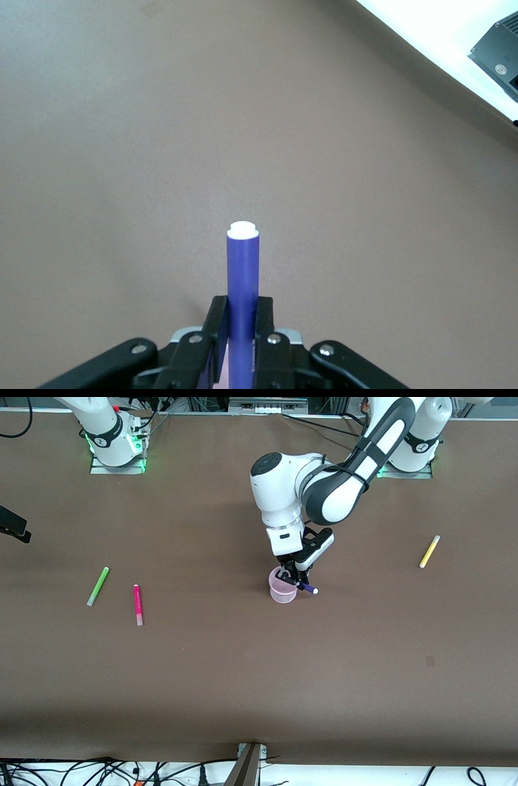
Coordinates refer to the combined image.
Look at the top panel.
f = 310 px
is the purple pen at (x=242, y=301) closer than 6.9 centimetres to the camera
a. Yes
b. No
b.
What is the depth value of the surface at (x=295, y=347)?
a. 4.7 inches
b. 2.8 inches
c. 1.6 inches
a.
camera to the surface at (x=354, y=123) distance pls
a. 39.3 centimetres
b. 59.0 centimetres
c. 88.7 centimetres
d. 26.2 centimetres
a.
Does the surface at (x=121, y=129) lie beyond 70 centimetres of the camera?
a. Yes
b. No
b.
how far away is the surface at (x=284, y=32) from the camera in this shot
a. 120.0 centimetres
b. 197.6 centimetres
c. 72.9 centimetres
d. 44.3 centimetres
d.
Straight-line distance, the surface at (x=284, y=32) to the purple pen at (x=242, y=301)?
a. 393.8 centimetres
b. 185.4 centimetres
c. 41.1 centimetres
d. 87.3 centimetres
c.
